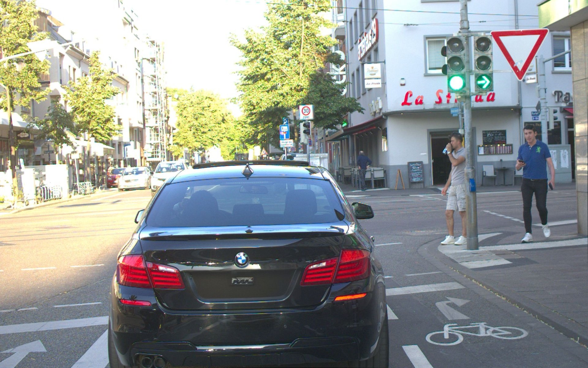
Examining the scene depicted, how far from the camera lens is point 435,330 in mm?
8982

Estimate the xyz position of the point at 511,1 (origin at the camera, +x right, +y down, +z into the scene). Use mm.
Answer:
(9262, -7468, 44186)

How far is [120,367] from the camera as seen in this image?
6.74m

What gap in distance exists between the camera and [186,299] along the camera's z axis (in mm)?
6111

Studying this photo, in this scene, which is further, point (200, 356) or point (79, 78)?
point (79, 78)

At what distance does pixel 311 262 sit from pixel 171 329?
91 centimetres

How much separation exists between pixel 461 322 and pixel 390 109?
38069 millimetres

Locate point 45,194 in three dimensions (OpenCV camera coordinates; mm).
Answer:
(-10412, 593, 44357)

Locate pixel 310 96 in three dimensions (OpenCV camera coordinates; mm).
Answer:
(845, -3747, 47386)

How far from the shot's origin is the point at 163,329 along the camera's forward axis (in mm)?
6117

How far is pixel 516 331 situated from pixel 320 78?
3973 cm

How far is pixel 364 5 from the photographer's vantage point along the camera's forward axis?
5801 cm

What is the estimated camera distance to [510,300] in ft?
34.3

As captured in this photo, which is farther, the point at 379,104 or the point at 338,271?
the point at 379,104

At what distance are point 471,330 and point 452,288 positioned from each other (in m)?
2.79

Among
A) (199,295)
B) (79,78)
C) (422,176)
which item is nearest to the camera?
(199,295)

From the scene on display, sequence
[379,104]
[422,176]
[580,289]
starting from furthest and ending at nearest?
1. [379,104]
2. [422,176]
3. [580,289]

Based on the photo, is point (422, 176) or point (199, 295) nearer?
point (199, 295)

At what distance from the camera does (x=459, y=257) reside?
14.7 metres

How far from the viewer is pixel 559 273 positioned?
12.1 m

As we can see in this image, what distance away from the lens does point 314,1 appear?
1894 inches

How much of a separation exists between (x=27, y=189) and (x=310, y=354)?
38245 millimetres

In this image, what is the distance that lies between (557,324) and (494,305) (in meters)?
1.40
